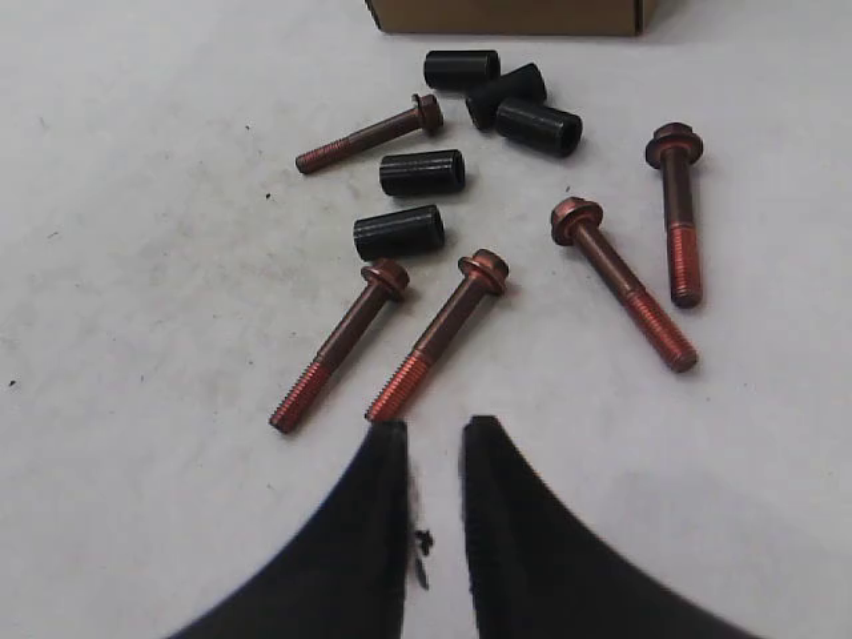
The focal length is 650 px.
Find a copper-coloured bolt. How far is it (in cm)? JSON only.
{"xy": [575, 220], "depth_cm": 21.5}
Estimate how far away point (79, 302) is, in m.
0.280
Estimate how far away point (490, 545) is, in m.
0.089
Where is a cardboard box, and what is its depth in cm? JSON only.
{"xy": [581, 20], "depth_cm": 28.2}
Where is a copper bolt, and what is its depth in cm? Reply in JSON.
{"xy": [386, 278], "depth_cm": 22.2}
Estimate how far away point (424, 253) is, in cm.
24.4
